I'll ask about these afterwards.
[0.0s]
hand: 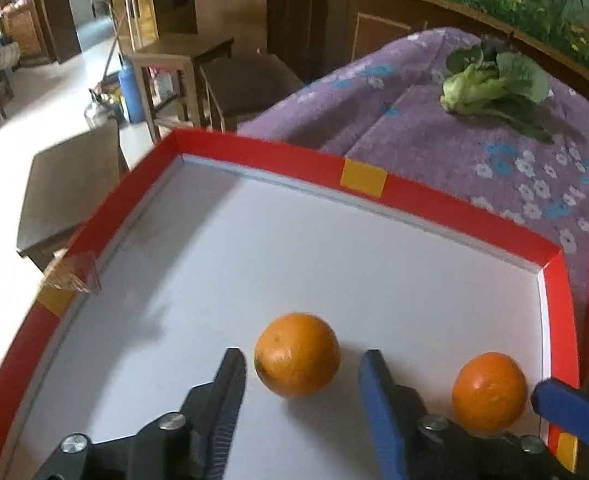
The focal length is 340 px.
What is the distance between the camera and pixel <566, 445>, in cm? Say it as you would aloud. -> ten centimetres
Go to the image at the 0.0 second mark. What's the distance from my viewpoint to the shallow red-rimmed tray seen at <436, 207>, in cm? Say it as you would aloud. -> eighteen centimetres
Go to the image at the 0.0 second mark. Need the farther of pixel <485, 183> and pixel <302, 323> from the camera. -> pixel <485, 183>
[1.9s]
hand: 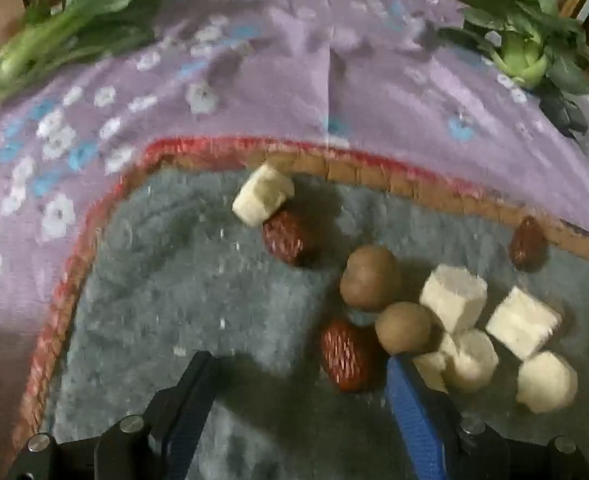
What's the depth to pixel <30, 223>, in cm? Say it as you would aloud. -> fourteen centimetres
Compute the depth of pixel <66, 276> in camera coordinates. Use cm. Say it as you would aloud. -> twelve centimetres
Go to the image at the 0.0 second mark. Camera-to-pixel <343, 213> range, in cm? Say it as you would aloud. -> twenty centimetres
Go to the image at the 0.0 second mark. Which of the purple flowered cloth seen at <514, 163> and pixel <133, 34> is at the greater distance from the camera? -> pixel <133, 34>
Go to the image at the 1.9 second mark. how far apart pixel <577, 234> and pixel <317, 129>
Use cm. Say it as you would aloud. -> nineteen centimetres
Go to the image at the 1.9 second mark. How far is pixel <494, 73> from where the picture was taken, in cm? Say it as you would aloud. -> twenty-nine centimetres
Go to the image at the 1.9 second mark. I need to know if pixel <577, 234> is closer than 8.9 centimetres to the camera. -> no
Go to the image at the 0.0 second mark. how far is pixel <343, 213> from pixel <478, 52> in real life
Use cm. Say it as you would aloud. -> thirty-one centimetres
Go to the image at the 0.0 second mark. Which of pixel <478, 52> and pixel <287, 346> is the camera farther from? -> pixel <478, 52>
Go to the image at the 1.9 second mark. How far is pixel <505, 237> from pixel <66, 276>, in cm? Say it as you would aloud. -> twenty-two centimetres
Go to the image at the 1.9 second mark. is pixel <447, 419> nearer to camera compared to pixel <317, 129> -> yes
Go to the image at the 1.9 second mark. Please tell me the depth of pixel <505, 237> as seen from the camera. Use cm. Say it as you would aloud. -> sixteen centimetres
